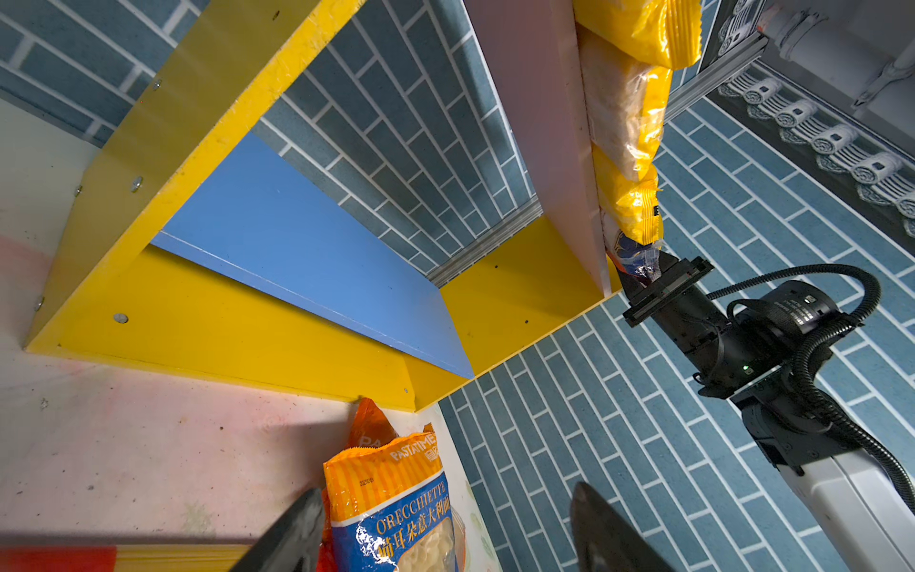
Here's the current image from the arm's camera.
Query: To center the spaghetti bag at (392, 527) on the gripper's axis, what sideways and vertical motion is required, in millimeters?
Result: It's 50 millimetres to the left and 233 millimetres down in the gripper's frame.
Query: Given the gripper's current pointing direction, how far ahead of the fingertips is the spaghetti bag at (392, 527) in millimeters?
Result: Estimated 135 millimetres.
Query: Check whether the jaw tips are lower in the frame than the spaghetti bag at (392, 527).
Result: No.
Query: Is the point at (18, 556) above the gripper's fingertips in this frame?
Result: No.
